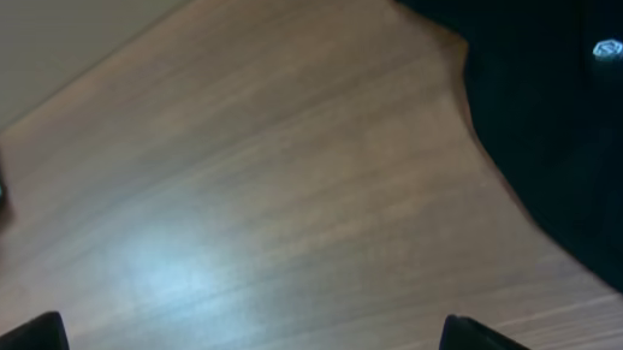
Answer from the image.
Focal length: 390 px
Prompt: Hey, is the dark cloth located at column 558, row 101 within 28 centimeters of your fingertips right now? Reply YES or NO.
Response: NO.

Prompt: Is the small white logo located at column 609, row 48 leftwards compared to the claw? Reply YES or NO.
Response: NO.

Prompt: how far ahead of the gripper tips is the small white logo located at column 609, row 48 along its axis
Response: 28.7 centimeters.

